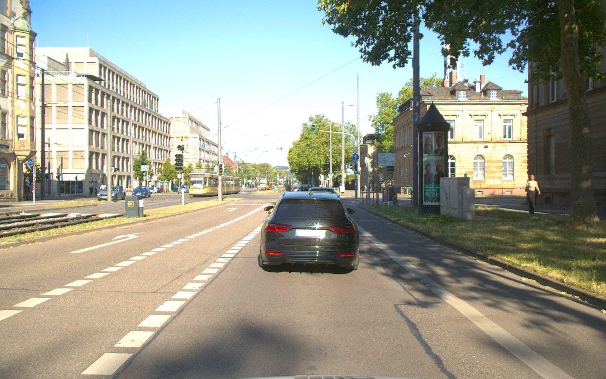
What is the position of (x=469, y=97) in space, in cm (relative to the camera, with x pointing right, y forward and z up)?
(1867, 5898, 984)

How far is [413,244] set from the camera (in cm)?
1431

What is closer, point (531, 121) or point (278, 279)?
point (278, 279)

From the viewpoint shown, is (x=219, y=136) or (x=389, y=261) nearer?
(x=389, y=261)

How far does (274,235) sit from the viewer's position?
8.85m

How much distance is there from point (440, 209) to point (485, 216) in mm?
3946

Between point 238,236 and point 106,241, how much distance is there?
12.3 ft

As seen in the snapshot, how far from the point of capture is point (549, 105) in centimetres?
2825

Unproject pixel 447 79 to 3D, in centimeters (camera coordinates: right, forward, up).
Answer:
(1862, 6789, 1357)

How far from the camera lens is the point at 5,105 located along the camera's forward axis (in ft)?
149

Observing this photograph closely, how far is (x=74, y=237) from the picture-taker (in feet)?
47.1

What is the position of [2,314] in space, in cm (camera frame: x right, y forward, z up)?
(-358, 598, -143)

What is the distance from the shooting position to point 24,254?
36.1ft

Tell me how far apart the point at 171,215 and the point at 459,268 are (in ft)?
52.7

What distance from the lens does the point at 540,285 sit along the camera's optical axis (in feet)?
27.5

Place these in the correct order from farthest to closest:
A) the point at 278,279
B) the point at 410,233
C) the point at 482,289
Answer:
the point at 410,233, the point at 278,279, the point at 482,289

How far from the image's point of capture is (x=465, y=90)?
59046 millimetres

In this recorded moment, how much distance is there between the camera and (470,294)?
7.58 m

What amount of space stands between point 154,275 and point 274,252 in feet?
6.83

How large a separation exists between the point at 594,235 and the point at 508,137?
162 feet

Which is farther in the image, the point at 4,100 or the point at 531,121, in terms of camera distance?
the point at 4,100

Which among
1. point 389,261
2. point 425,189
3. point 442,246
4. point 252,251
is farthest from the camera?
point 425,189

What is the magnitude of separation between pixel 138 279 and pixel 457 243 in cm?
853
